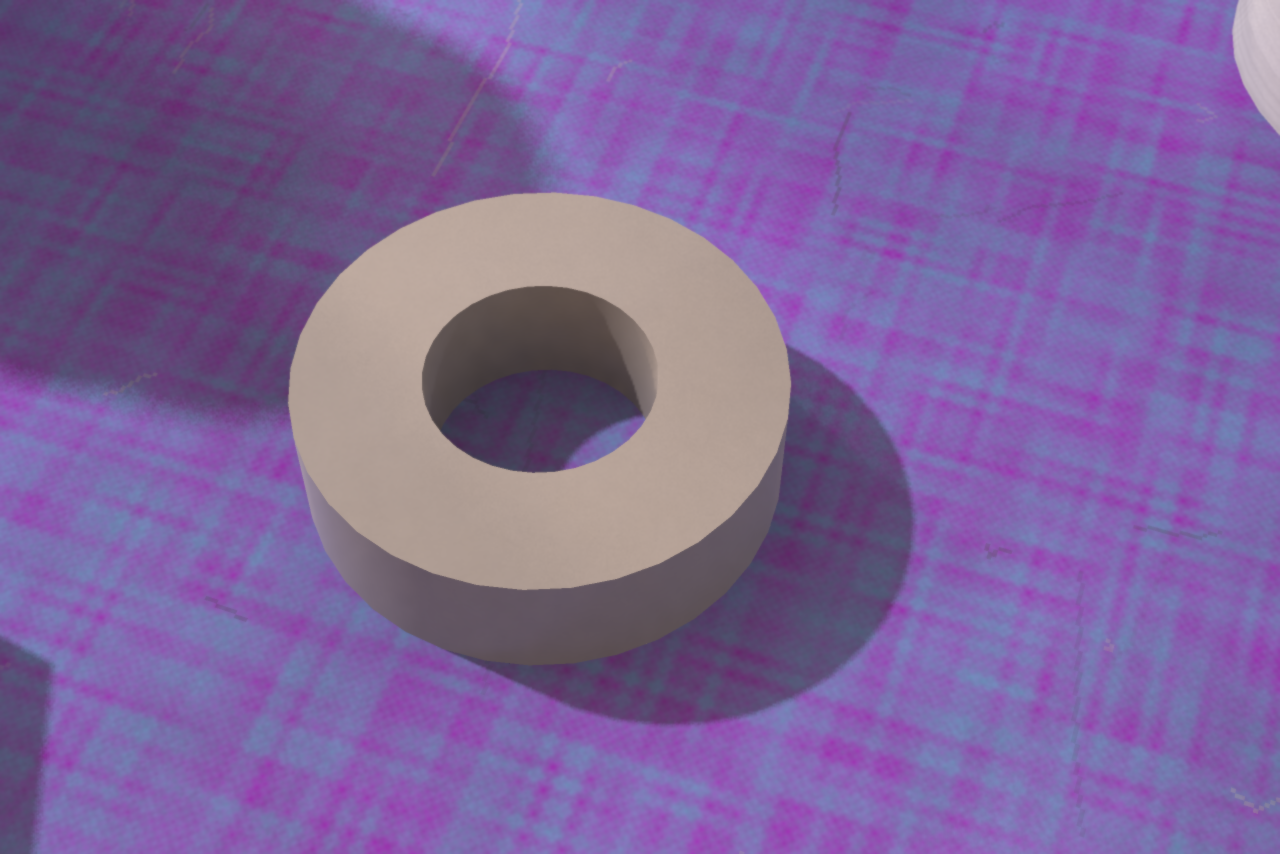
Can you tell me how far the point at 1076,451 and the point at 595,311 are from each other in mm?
72

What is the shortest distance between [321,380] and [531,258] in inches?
1.39

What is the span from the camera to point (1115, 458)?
27.6 centimetres

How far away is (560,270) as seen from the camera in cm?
27.1

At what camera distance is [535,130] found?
12.36 inches

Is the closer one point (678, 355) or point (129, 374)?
point (678, 355)

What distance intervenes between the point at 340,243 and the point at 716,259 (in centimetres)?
6.3

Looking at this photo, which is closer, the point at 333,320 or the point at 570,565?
the point at 570,565

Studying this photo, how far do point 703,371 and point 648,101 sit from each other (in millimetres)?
74

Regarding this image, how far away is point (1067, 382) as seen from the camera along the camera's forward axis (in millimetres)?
284

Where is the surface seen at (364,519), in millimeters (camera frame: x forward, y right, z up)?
(246, -35, -12)

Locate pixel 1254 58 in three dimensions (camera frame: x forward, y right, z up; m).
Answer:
(0.316, 0.101, 0.061)

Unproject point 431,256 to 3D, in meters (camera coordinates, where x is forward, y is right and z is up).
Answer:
(0.272, -0.030, 0.024)

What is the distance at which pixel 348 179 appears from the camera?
0.307 meters

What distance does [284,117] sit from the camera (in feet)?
1.034

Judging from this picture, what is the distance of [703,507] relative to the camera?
0.811 feet

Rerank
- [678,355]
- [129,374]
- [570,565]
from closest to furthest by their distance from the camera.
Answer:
[570,565] < [678,355] < [129,374]

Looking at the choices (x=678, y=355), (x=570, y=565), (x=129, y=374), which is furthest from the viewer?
(x=129, y=374)

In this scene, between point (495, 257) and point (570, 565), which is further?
point (495, 257)

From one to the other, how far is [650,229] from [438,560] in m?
0.062

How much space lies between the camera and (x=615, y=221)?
0.276 metres

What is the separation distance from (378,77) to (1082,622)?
0.147 metres

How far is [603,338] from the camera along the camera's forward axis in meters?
0.275
